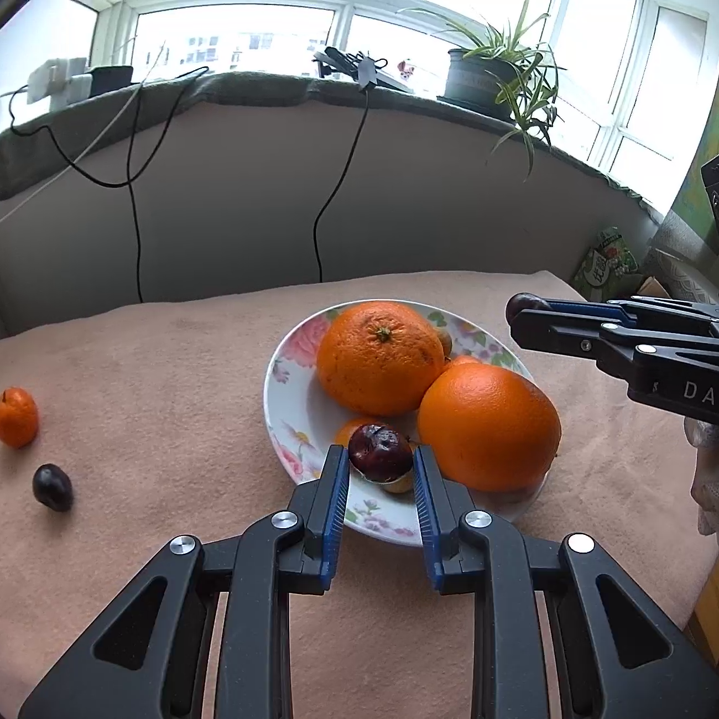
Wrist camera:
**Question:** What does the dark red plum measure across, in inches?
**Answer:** 0.9

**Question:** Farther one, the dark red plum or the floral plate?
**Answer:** floral plate

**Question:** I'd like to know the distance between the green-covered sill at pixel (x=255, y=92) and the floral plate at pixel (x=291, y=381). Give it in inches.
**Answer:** 12.4

